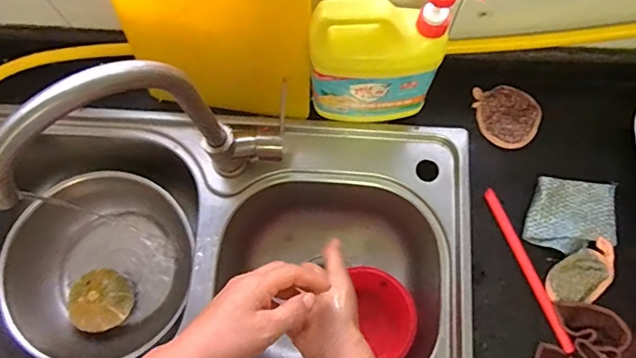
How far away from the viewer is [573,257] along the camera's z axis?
24.07 inches

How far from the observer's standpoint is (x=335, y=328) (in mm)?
505

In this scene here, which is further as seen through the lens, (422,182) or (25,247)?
(25,247)

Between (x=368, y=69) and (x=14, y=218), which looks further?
(x=14, y=218)

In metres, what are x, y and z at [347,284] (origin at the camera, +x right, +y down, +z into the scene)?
(0.032, 0.113, 0.529)

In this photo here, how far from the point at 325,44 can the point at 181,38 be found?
0.206 m

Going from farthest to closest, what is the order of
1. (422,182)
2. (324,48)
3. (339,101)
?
1. (422,182)
2. (339,101)
3. (324,48)

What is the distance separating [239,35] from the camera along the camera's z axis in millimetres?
597

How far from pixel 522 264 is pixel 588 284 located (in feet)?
0.264

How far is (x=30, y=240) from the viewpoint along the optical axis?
748 millimetres

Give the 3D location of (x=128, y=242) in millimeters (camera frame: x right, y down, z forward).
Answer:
(-306, 102, 806)

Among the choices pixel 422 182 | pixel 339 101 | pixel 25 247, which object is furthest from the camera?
pixel 25 247

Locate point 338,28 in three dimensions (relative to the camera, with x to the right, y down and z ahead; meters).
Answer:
(0.021, -0.152, 0.497)

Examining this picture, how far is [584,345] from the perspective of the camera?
0.583m

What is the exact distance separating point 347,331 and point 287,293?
0.078 meters

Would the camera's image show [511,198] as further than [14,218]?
No

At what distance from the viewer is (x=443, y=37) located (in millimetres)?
518

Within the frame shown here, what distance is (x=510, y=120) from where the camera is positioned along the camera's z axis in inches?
26.36

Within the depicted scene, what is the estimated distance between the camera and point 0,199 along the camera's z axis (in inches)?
15.76

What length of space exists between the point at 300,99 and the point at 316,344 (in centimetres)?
31.0

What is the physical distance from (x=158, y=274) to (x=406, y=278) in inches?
15.55

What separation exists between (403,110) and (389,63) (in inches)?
4.89

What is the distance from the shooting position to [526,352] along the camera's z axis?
1.957ft
